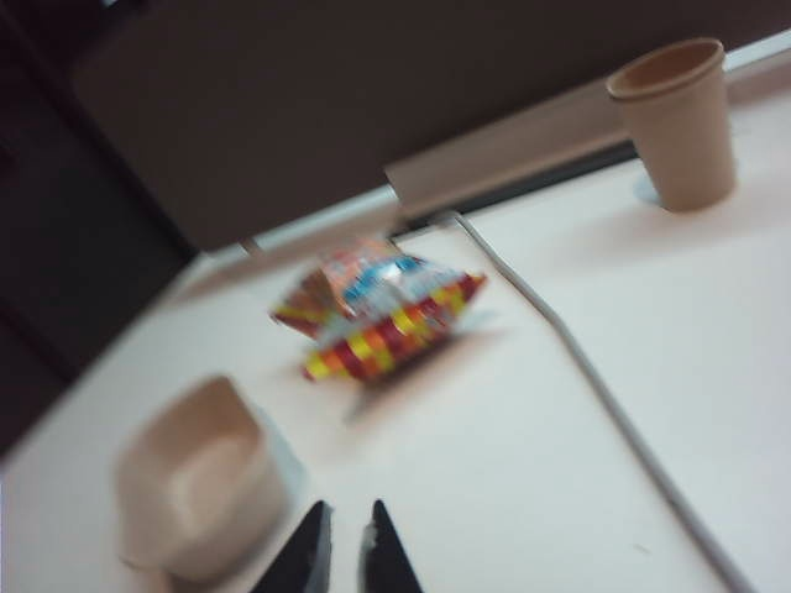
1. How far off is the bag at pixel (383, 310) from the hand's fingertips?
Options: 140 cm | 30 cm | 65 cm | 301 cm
30 cm
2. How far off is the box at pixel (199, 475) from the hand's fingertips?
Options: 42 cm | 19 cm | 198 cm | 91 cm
42 cm
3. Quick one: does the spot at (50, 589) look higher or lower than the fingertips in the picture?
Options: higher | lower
lower
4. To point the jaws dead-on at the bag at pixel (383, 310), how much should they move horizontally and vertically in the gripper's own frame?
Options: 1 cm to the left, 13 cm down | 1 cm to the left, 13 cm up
1 cm to the left, 13 cm down
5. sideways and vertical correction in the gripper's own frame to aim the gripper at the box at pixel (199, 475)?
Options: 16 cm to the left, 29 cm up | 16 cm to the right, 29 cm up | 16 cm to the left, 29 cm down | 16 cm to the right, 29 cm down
16 cm to the left, 29 cm down
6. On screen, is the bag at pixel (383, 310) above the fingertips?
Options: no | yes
yes
